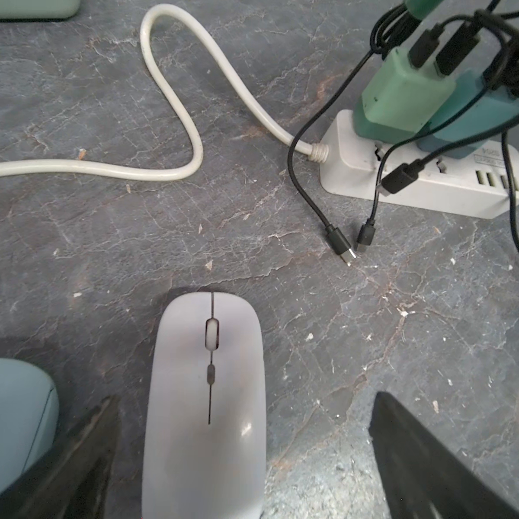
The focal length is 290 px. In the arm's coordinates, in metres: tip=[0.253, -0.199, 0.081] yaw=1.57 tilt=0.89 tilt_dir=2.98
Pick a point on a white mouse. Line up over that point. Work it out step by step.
White mouse: pixel (203, 474)
Where the gripper would land: (225, 406)
Gap right in the image: about -0.009 m
Gap up in the image: about -0.024 m
Image right, in the arm's axes = (cos(yaw), sin(yaw)) = (cos(1.57), sin(1.57)) = (0.001, 1.000)
Image up, in the arm's axes = (-sin(yaw), cos(yaw)) = (-1.000, 0.001)
Move = gap right * image right + gap up * image up = -0.009 * (0.001, 1.000) + (-0.024) * (-1.000, 0.001) = (0.024, -0.009) m
Goal = tip + move = (0.253, -0.199) + (0.024, -0.009) = (0.277, -0.208) m
Distance to move = sqrt(0.024^2 + (-0.009)^2) = 0.026 m
Lined up already (within 0.02 m)? 0.026 >= 0.02, so no
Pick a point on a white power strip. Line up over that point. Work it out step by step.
White power strip: pixel (460, 186)
Where the gripper would land: (225, 406)
Gap right in the image: about 0.164 m
Gap up in the image: about 0.129 m
Image right, in the arm's axes = (cos(yaw), sin(yaw)) = (cos(1.57), sin(1.57)) = (0.001, 1.000)
Image up, in the arm's axes = (-sin(yaw), cos(yaw)) = (-1.000, 0.001)
Move = gap right * image right + gap up * image up = 0.164 * (0.001, 1.000) + 0.129 * (-1.000, 0.001) = (-0.129, 0.164) m
Goal = tip + move = (0.253, -0.199) + (-0.129, 0.164) = (0.124, -0.035) m
Distance to move = sqrt((-0.129)^2 + 0.164^2) = 0.209 m
Lined up already (within 0.02 m)? 0.209 >= 0.02, so no
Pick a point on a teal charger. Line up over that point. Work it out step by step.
Teal charger: pixel (497, 107)
Where the gripper would land: (225, 406)
Gap right in the image: about 0.152 m
Gap up in the image: about 0.149 m
Image right, in the arm's axes = (cos(yaw), sin(yaw)) = (cos(1.57), sin(1.57)) = (0.001, 1.000)
Image up, in the arm's axes = (-sin(yaw), cos(yaw)) = (-1.000, 0.001)
Move = gap right * image right + gap up * image up = 0.152 * (0.001, 1.000) + 0.149 * (-1.000, 0.001) = (-0.149, 0.152) m
Goal = tip + move = (0.253, -0.199) + (-0.149, 0.152) = (0.104, -0.047) m
Distance to move = sqrt((-0.149)^2 + 0.152^2) = 0.213 m
Lined up already (within 0.02 m)? 0.213 >= 0.02, so no
